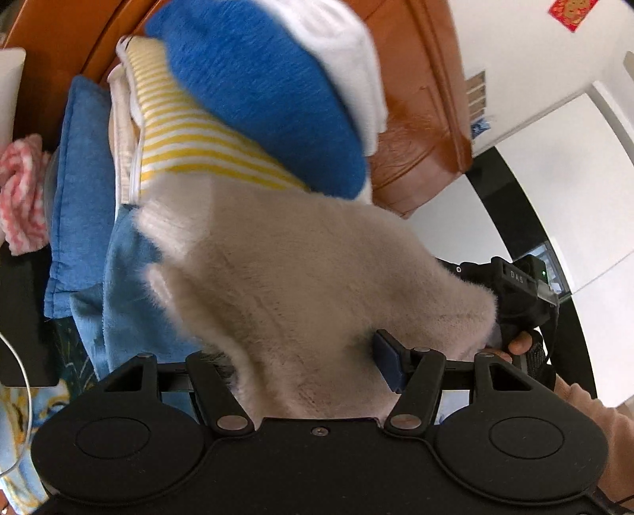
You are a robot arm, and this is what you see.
Q: Can you tell how far pixel (524,185) is from the camera? Answer in millimetres. No need to be exact. Don't use digits.
A: One thousand four hundred eighty-eight millimetres.
Q: For this image, determine the depth of pixel (224,29). Answer in millimetres. No need to be exact. Don't use digits.
A: One hundred twenty millimetres.
Q: what is the distance from camera to pixel (562,350) minus the distance to pixel (69,232)
Answer in millimetres. No need to be exact. Don't use digits.
A: One thousand two hundred four millimetres.
Q: how far between pixel (197,67) and pixel (420,132)
Answer in millimetres. No need to be exact. Don't use digits.
A: Seven hundred eighty-seven millimetres.
Q: Range to pixel (459,242)? Answer in millimetres. No need to be exact. Don't use digits.
A: One thousand seven hundred eleven millimetres.
